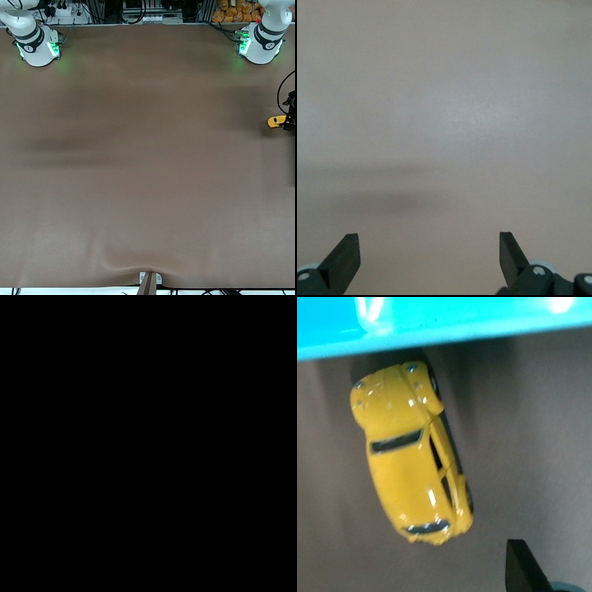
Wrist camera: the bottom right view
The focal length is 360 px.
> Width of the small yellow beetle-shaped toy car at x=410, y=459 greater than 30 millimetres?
Yes
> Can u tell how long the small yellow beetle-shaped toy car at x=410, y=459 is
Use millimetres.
Approx. 104 millimetres
